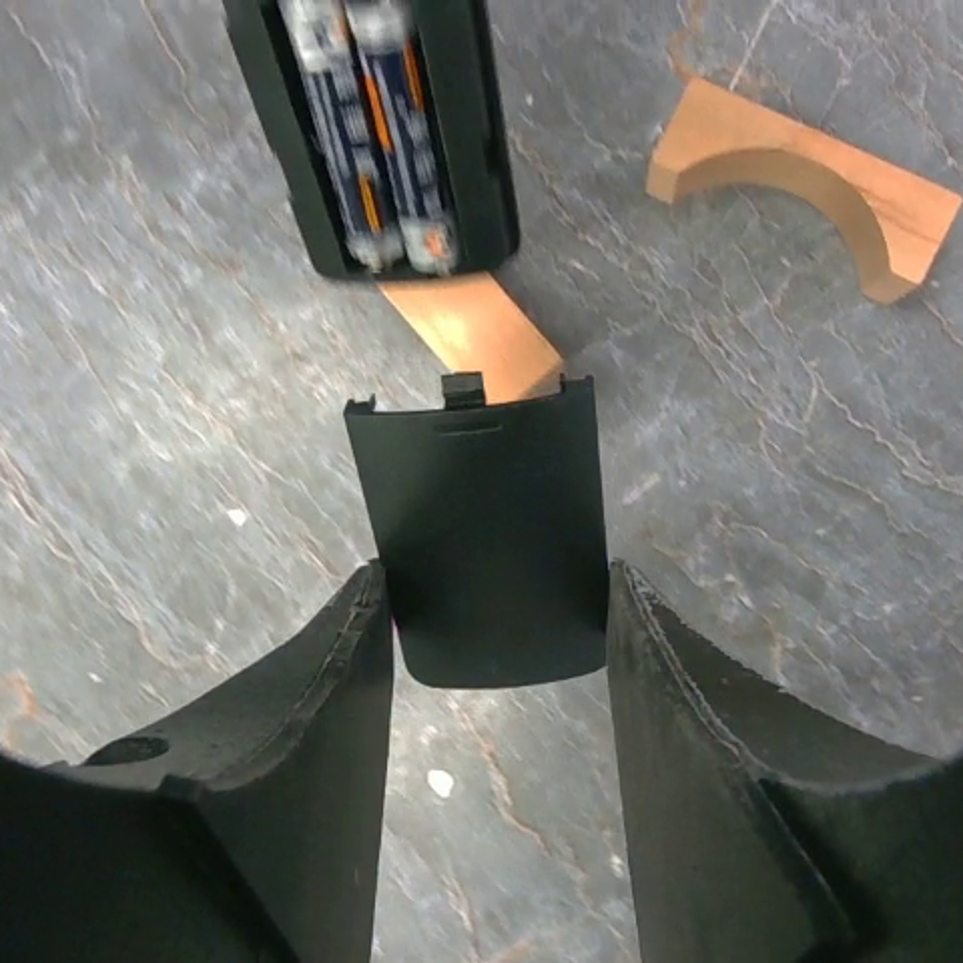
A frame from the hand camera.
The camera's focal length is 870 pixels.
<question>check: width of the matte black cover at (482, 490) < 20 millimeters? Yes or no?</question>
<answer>no</answer>
